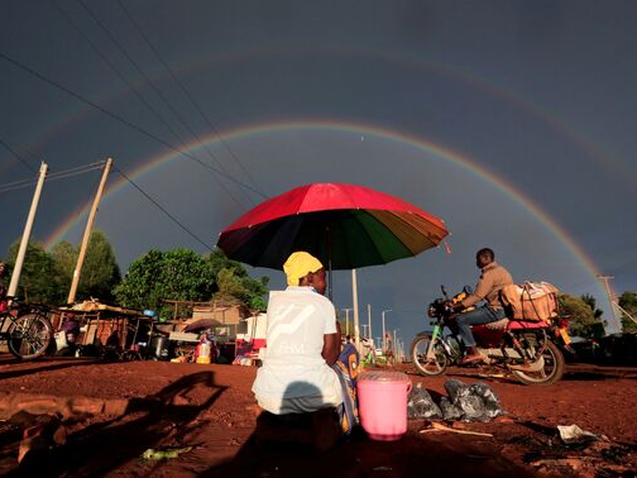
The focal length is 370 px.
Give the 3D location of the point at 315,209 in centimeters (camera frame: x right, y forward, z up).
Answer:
(-4, 396, 32)

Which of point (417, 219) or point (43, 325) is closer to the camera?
point (417, 219)

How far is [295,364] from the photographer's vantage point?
2.66 metres

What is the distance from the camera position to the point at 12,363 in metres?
6.55

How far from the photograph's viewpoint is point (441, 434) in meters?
3.61

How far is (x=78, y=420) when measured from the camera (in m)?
3.69

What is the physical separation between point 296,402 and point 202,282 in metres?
39.9

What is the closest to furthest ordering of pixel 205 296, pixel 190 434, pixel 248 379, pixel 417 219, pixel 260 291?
pixel 190 434
pixel 417 219
pixel 248 379
pixel 205 296
pixel 260 291

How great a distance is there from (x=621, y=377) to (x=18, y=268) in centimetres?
2123

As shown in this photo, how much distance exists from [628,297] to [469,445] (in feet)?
182

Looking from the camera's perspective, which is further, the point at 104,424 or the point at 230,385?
the point at 230,385

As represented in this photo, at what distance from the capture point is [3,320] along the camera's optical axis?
7202mm

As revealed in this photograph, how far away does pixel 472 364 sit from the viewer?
270 inches

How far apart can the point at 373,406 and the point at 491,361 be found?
4.48 meters

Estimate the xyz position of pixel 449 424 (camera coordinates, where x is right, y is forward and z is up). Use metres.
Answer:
(1.40, 4.01, -1.99)

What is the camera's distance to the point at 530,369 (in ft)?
21.6

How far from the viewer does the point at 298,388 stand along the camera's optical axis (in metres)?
2.61

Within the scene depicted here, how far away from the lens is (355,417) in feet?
10.8

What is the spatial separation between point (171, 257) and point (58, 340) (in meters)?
30.0

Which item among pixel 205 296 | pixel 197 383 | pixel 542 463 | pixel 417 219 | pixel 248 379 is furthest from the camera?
pixel 205 296

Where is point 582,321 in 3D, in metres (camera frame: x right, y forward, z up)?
(29.77, 42.79, -9.38)

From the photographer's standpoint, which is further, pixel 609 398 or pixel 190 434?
pixel 609 398

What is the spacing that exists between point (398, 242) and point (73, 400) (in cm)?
477
